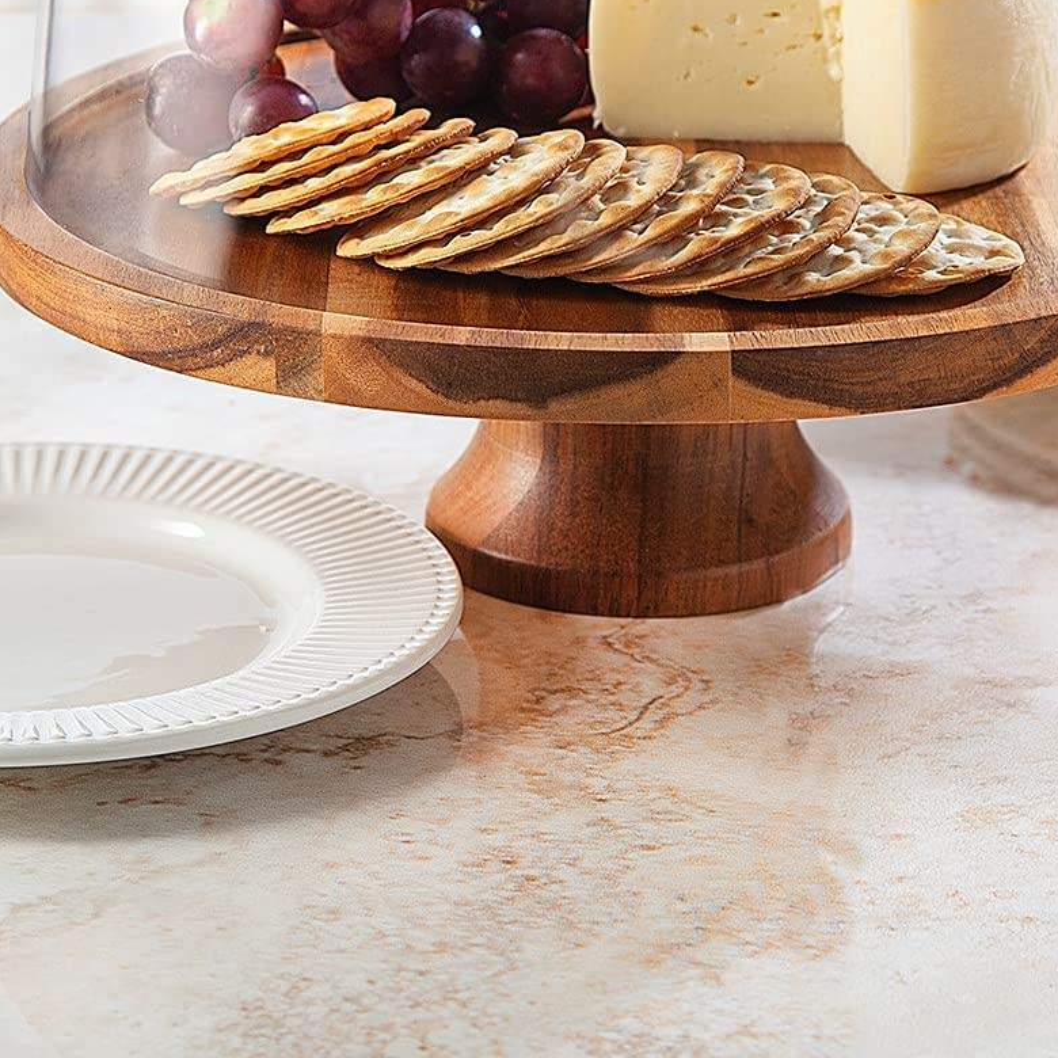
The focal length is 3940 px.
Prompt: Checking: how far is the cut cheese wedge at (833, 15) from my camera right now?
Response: Depth: 95.9 cm.

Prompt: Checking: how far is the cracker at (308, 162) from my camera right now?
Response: Depth: 89.9 cm.

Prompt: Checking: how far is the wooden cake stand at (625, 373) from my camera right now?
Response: Depth: 81.3 cm.

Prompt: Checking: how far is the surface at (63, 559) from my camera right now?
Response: Depth: 88.9 cm.

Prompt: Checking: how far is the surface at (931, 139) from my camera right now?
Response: Depth: 92.9 cm.

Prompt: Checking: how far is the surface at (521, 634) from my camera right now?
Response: Depth: 88.6 cm.

